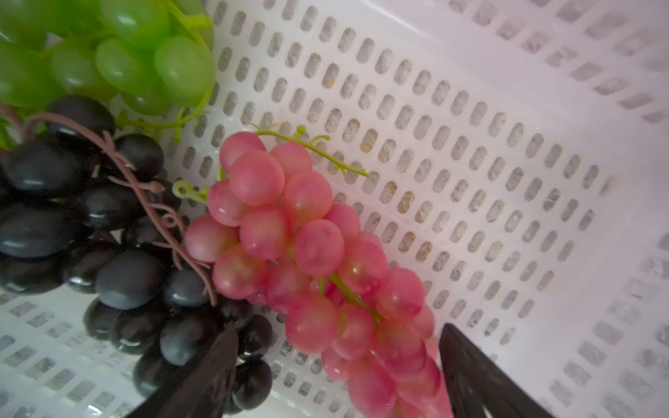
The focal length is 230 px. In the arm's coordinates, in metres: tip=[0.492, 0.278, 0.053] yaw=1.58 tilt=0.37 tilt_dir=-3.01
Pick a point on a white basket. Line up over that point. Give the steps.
White basket: at (498, 108)
Where the gripper would land: (336, 338)
Offset right in the image: about 0.070 m
Offset up in the image: about 0.090 m
Image right, in the arm's axes = (cos(yaw), sin(yaw)) = (cos(1.58), sin(1.58)) = (-0.009, 1.000)
Image up, in the arm's axes = (-sin(yaw), cos(yaw)) = (-1.000, -0.009)
Move = offset right * image right + offset up * image up = 0.070 * (-0.009, 1.000) + 0.090 * (-1.000, -0.009) = (-0.091, 0.069) m
Goal = tip + move = (0.492, 0.278) + (-0.091, 0.069) = (0.401, 0.347) m
Length of the move = sqrt((-0.091)^2 + 0.069^2) = 0.114 m
Lined up to begin with (within 0.02 m)? 0.114 >= 0.02, so no
